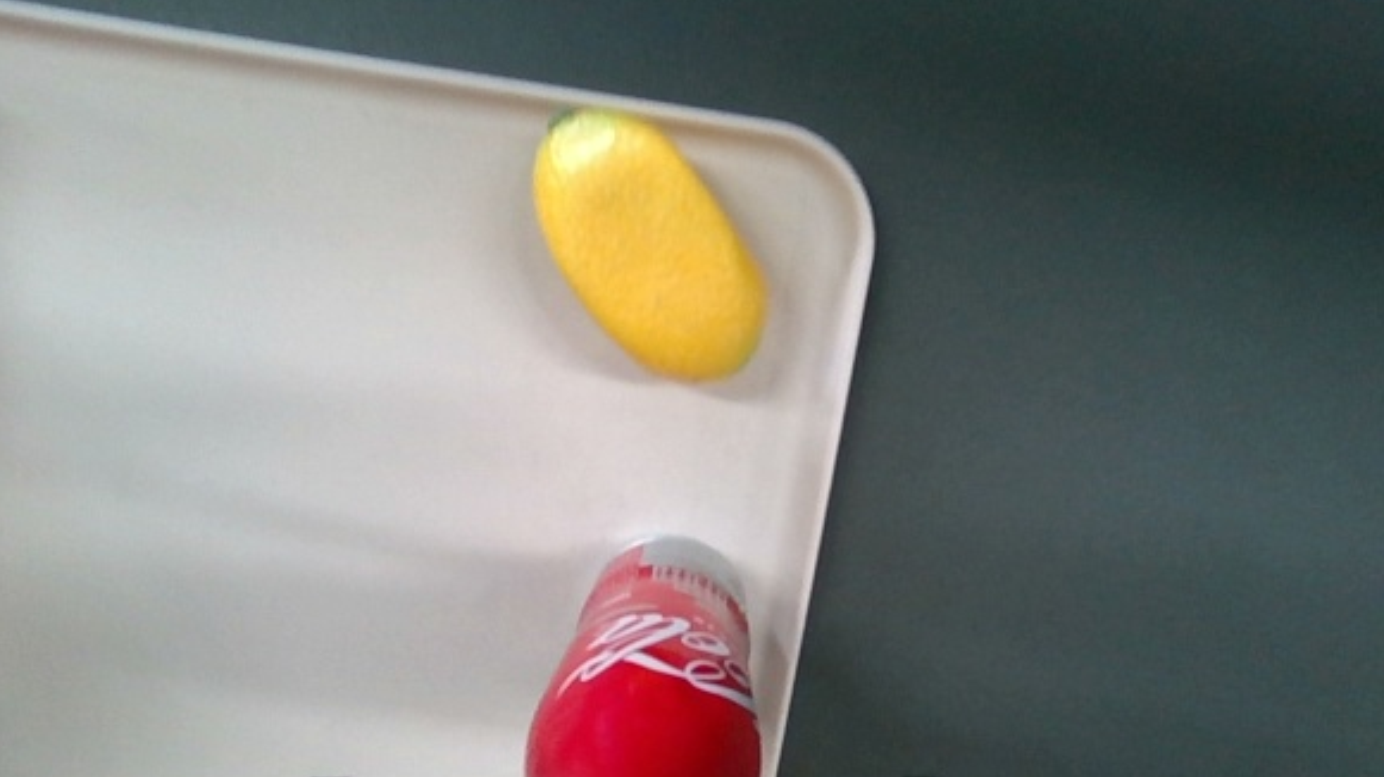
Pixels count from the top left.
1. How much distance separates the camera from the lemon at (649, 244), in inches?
9.5
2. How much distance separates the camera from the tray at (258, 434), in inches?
11.7
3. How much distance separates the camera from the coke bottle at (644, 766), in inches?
6.6
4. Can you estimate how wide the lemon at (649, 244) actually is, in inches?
1.8
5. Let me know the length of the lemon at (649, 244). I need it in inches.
3.3
